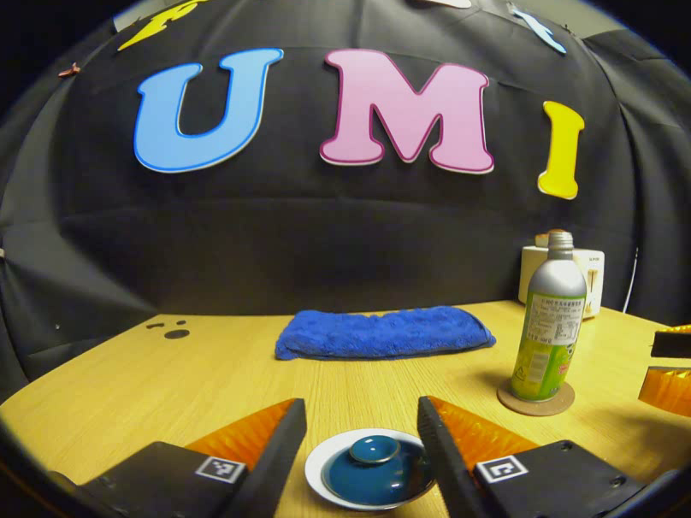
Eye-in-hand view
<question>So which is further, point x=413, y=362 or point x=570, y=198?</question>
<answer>Point x=570, y=198, it's more distant.</answer>
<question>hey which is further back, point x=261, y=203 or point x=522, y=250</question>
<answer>Point x=522, y=250, I'd say.</answer>
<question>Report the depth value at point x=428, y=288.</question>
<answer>Estimated at 0.607 metres.</answer>
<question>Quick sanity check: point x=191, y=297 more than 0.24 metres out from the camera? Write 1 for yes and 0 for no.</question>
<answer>1</answer>
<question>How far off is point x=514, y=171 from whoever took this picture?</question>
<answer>Maybe 0.537 metres.</answer>
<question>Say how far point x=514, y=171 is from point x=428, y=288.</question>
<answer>Close to 0.387 metres.</answer>
